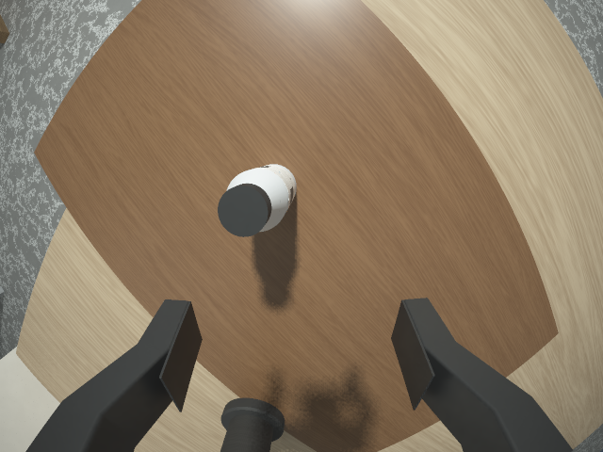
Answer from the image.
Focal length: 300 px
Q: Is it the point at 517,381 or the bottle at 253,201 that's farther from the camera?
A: The point at 517,381.
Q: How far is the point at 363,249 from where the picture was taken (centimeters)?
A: 28.7 cm.
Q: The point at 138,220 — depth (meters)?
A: 0.296 m.
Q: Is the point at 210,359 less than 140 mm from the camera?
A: No.
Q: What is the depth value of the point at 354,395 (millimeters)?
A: 337 mm.
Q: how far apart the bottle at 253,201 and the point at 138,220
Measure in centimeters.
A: 20.4 cm.
